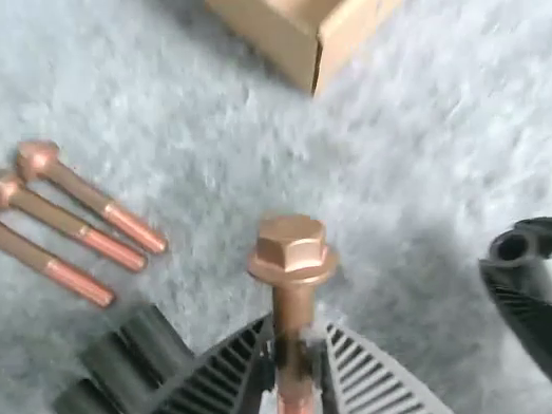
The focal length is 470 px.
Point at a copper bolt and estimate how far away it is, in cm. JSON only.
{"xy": [37, 155], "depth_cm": 21.1}
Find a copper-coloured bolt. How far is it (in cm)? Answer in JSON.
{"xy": [292, 259], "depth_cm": 9.9}
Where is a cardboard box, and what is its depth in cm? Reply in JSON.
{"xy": [308, 37], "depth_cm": 18.3}
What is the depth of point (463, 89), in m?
0.235
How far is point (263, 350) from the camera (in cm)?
11.3
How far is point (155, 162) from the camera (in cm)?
22.7
